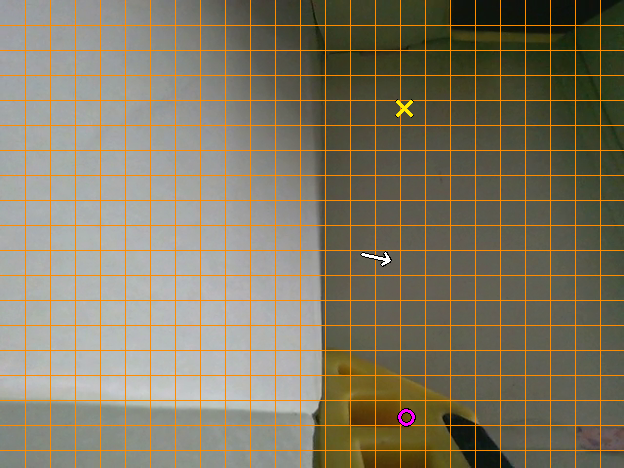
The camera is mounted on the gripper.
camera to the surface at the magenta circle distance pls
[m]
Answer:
0.066 m.
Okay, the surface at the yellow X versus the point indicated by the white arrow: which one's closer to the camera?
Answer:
The point indicated by the white arrow.
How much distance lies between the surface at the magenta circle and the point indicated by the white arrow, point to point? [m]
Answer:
0.053 m.
